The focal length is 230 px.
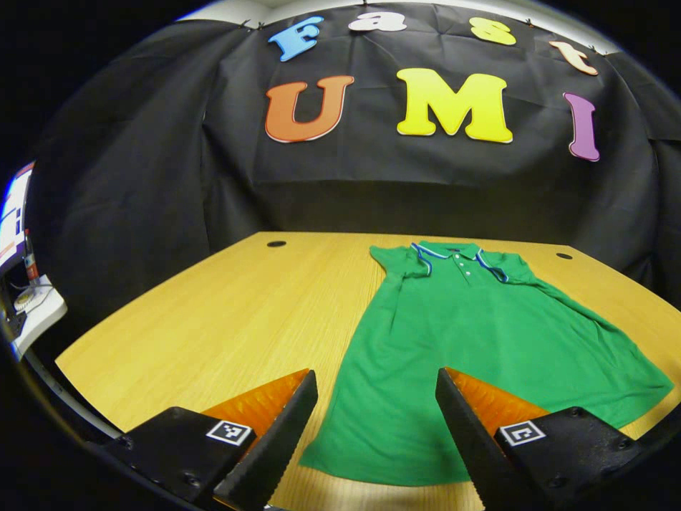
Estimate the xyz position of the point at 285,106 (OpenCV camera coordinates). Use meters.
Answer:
(-0.205, -0.536, 0.578)

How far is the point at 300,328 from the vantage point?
0.877ft

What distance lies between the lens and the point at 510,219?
20.77 inches

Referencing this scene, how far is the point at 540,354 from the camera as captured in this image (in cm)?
15.8

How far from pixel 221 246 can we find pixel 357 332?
0.721 m

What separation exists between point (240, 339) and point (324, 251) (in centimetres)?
31.2

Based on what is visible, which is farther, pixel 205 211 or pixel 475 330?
pixel 205 211

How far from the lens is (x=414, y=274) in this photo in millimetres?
371

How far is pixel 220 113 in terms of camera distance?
589 mm

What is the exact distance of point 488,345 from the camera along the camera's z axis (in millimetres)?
197

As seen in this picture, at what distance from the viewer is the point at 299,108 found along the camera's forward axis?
1.881ft

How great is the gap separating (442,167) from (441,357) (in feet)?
1.768

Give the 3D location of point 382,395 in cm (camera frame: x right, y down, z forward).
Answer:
(3.0, 14.1, 16.5)

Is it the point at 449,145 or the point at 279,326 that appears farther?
the point at 449,145

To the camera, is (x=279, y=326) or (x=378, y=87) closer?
(x=279, y=326)

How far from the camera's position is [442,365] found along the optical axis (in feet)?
0.613

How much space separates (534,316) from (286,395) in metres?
0.315
